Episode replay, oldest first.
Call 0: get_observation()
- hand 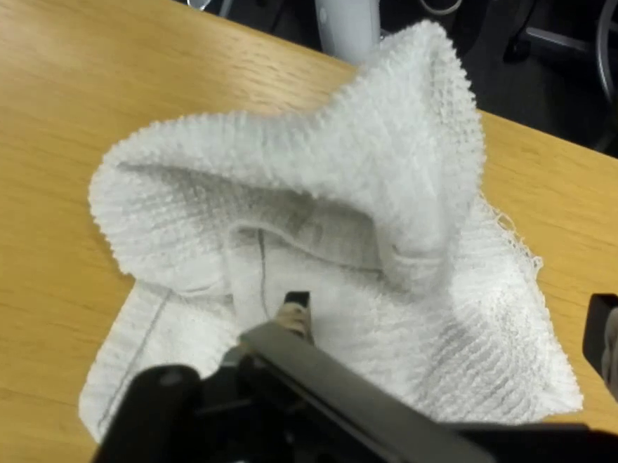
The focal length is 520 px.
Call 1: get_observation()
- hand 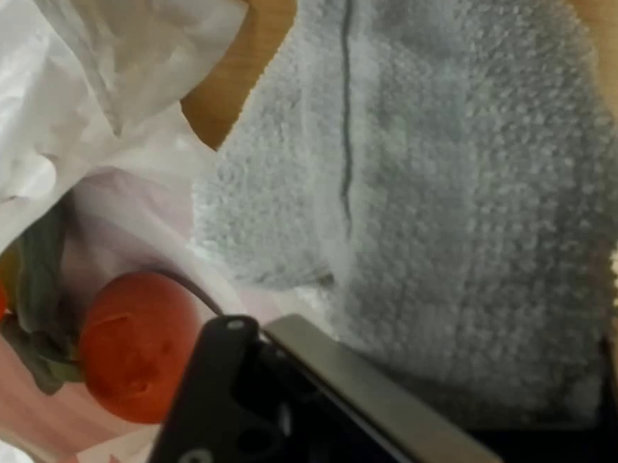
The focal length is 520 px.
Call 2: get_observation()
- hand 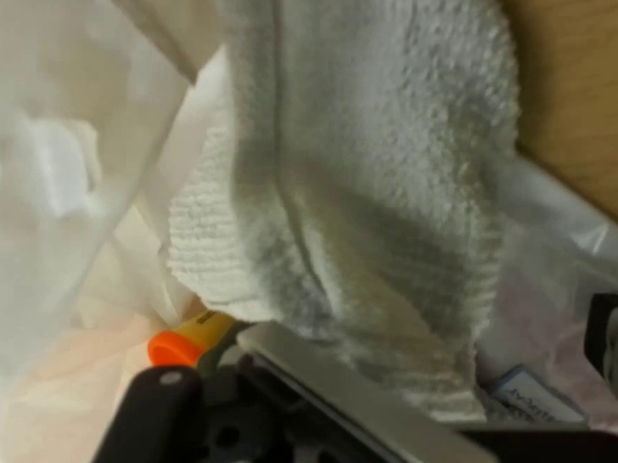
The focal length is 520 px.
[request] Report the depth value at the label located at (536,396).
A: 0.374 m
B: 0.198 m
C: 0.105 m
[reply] B: 0.198 m
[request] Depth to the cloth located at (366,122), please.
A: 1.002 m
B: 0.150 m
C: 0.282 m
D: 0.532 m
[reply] B: 0.150 m
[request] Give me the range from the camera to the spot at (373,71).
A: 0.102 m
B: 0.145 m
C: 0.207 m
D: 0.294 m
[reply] B: 0.145 m
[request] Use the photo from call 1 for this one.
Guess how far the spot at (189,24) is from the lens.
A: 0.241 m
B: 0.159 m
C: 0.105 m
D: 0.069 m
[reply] A: 0.241 m
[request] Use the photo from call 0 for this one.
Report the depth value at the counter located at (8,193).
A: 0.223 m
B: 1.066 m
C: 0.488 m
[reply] A: 0.223 m
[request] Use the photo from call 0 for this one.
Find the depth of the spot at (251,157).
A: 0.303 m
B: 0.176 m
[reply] B: 0.176 m
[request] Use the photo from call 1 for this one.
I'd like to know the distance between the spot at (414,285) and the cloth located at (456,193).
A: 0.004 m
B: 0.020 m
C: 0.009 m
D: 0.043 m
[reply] B: 0.020 m
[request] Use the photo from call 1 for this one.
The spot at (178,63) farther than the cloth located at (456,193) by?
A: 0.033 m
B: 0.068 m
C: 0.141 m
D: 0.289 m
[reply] C: 0.141 m
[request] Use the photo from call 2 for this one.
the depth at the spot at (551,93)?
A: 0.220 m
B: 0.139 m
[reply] B: 0.139 m
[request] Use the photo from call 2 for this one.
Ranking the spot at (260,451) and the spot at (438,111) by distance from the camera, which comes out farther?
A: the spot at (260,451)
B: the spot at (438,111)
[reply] B: the spot at (438,111)
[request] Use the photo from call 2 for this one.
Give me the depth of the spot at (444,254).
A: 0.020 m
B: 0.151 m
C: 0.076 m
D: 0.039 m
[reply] B: 0.151 m
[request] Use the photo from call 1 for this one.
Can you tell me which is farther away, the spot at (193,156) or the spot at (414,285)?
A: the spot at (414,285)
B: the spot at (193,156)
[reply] B: the spot at (193,156)
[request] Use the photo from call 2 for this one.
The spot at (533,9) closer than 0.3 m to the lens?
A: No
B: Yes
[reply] B: Yes
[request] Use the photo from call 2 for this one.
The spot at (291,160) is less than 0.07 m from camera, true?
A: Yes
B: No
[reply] B: No
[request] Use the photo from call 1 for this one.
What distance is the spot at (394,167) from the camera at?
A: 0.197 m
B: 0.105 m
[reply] B: 0.105 m
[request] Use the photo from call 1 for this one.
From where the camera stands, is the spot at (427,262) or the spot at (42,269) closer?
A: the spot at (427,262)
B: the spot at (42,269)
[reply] A: the spot at (427,262)
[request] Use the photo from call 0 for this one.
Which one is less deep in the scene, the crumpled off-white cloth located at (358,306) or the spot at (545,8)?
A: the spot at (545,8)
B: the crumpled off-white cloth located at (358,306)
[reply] B: the crumpled off-white cloth located at (358,306)
